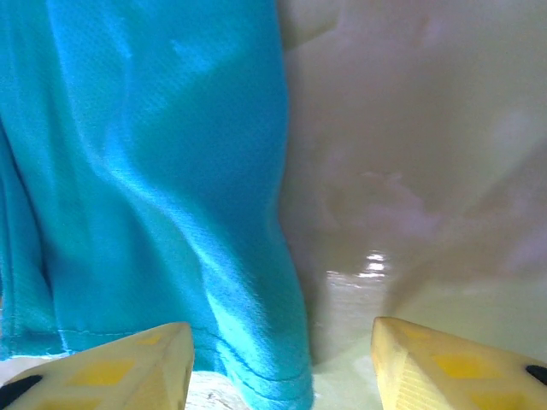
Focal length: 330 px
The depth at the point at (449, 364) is seven centimetres.
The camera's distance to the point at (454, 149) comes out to eight centimetres.
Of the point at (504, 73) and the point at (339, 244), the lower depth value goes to the point at (504, 73).
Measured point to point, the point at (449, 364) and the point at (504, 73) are six centimetres apart.
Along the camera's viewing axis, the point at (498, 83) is seven centimetres out.
